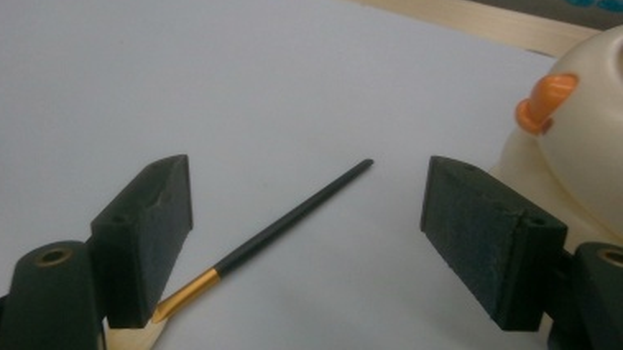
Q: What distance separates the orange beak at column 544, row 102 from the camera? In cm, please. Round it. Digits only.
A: 12
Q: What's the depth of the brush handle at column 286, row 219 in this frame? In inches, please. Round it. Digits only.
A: 8
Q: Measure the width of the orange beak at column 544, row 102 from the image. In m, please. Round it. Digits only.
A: 0.01
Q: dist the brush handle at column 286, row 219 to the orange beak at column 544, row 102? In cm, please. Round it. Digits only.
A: 12
